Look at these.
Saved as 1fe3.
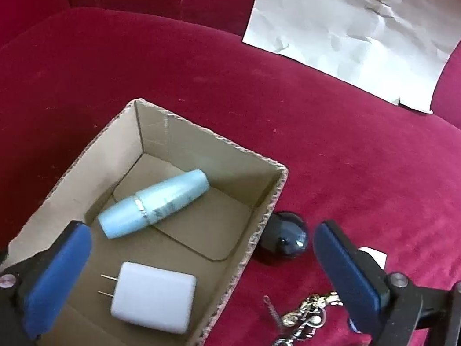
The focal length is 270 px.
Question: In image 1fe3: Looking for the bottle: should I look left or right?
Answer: left

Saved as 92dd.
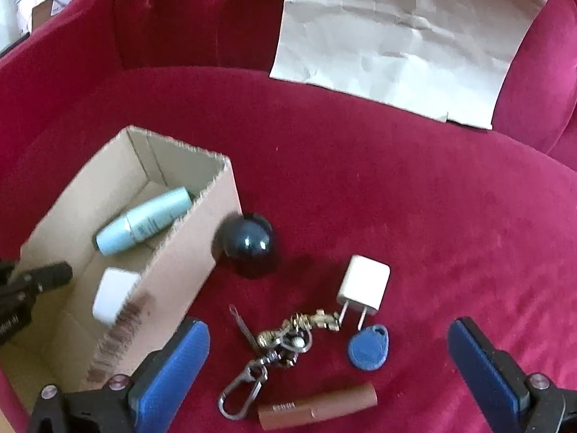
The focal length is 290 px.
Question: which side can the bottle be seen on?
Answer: left

